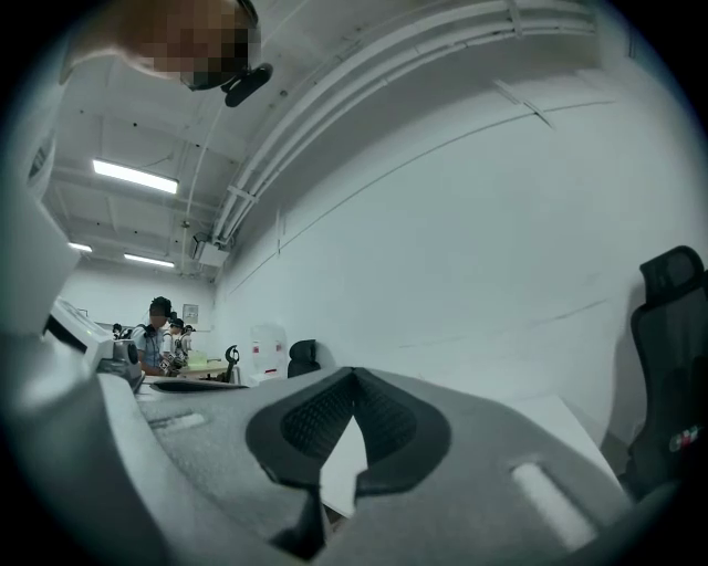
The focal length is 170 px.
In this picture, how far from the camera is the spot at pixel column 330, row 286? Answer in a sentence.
The camera sees the spot at pixel column 330, row 286 at a depth of 47.1 inches.
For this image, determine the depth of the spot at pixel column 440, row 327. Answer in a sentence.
The camera sees the spot at pixel column 440, row 327 at a depth of 28.0 inches.
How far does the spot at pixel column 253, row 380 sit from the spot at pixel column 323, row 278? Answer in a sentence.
Between the spot at pixel column 323, row 278 and the spot at pixel column 253, row 380, the distance is 42.5 inches.
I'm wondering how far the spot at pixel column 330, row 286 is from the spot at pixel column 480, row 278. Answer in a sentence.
As the crow flies, the spot at pixel column 480, row 278 to the spot at pixel column 330, row 286 is 36.6 inches.
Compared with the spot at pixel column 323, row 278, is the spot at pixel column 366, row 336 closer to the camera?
yes
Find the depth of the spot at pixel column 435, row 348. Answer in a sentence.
The spot at pixel column 435, row 348 is at a depth of 27.8 inches.
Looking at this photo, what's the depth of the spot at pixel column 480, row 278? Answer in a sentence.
From the lens, the spot at pixel column 480, row 278 is about 25.2 inches away.
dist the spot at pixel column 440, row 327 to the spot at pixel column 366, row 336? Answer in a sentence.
Between the spot at pixel column 440, row 327 and the spot at pixel column 366, row 336, the distance is 16.5 inches.
